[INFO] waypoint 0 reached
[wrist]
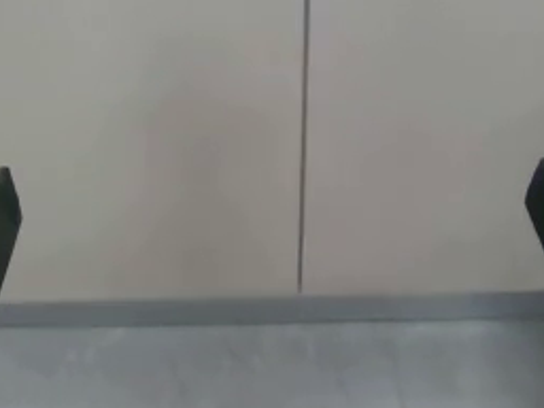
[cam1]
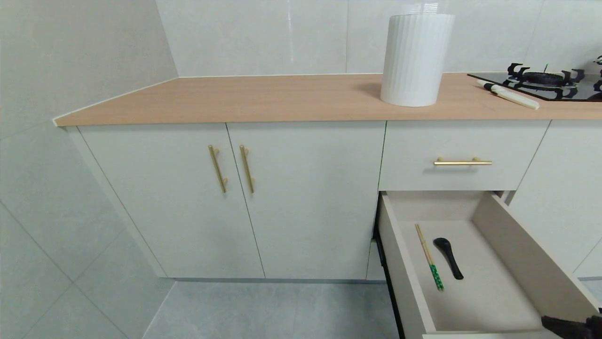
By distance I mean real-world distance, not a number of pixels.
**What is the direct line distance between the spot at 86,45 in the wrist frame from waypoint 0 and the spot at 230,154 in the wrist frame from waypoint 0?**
Straight-line distance, the spot at 86,45 in the wrist frame from waypoint 0 to the spot at 230,154 in the wrist frame from waypoint 0: 7.1 inches.

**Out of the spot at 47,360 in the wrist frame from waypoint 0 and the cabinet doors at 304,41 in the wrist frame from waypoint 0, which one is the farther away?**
Between the spot at 47,360 in the wrist frame from waypoint 0 and the cabinet doors at 304,41 in the wrist frame from waypoint 0, the more distant from the lens is the spot at 47,360 in the wrist frame from waypoint 0.

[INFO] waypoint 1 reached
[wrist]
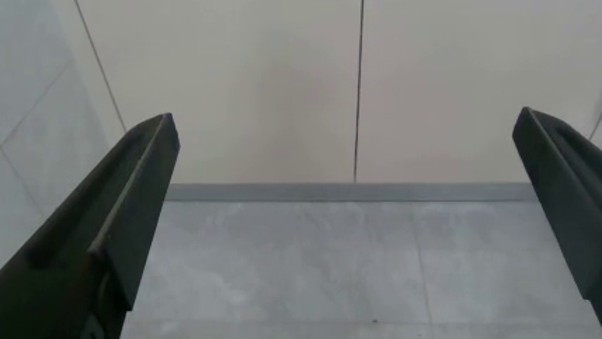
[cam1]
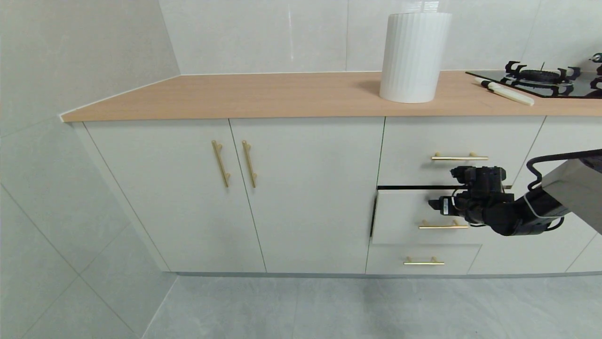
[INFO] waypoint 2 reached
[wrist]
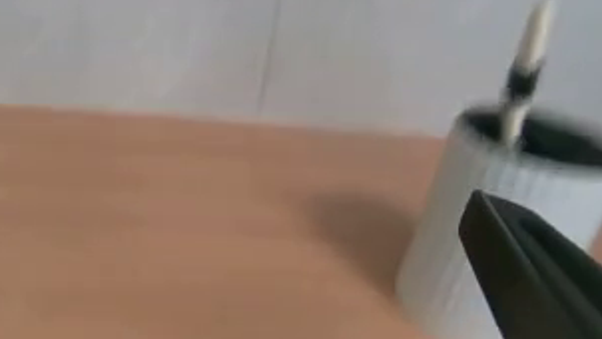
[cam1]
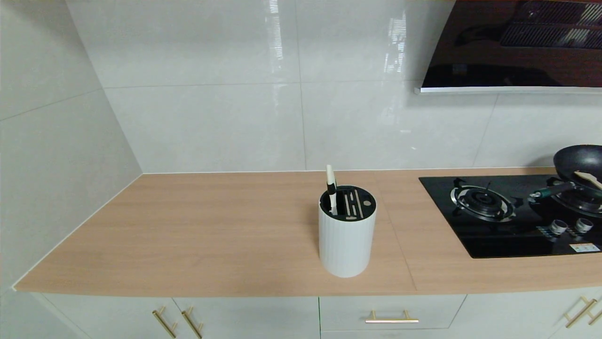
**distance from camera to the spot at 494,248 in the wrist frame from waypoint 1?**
The spot at 494,248 in the wrist frame from waypoint 1 is at a depth of 35.6 inches.

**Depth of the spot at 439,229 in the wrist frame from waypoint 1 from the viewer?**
Looking through the camera, the spot at 439,229 in the wrist frame from waypoint 1 is about 37.6 inches away.

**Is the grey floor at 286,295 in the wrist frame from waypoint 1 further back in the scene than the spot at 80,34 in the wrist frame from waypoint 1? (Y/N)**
Y.

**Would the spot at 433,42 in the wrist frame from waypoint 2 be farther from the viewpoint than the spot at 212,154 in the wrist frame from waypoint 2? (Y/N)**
Y.

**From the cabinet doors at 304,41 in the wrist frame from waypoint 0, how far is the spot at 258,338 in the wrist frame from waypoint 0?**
The spot at 258,338 in the wrist frame from waypoint 0 lies at a distance from the cabinet doors at 304,41 in the wrist frame from waypoint 0 of about 19.0 inches.

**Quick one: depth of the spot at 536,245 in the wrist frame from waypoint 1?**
The z-distance from the camera to the spot at 536,245 in the wrist frame from waypoint 1 is 35.4 inches.

